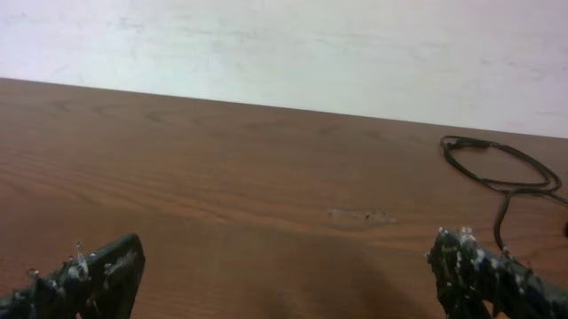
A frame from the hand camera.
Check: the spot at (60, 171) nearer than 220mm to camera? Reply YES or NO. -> NO
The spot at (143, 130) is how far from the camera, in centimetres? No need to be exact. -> 50cm.
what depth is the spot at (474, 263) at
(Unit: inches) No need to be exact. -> It's roughly 3in from the lens.
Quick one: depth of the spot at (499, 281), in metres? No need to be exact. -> Looks like 0.07m.
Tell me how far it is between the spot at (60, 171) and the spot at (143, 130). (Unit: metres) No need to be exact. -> Somewhere around 0.14m.
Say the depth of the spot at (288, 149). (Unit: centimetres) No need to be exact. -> Approximately 47cm.
